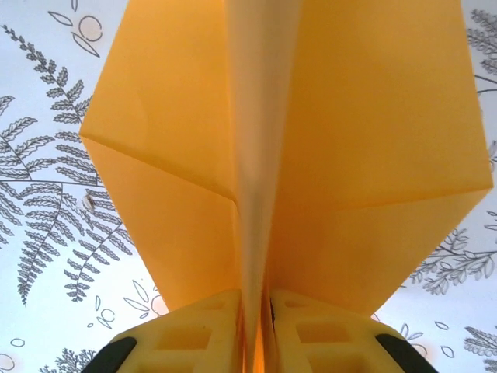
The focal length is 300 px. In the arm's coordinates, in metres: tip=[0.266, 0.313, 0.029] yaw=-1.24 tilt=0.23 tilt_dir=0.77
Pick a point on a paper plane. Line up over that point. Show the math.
Paper plane: pixel (349, 140)
Going straight down, the gripper lands at: (254, 301)
Offset right in the picture: about 0.027 m
Offset up in the picture: about 0.048 m
Picture right, in the arm's axes = (cos(yaw), sin(yaw)) = (cos(-1.24), sin(-1.24)) = (0.325, -0.946)
Picture up, in the arm's axes = (-sin(yaw), cos(yaw)) = (0.946, 0.325)
Move = offset right * picture right + offset up * picture up = 0.027 * (0.325, -0.946) + 0.048 * (0.946, 0.325) = (0.054, -0.010) m
New position = tip + move = (0.266, 0.313) + (0.054, -0.010) = (0.320, 0.303) m
Length of the move = sqrt(0.054^2 + (-0.010)^2) = 0.055 m
Lined up already (within 0.02 m)? 0.055 >= 0.02, so no
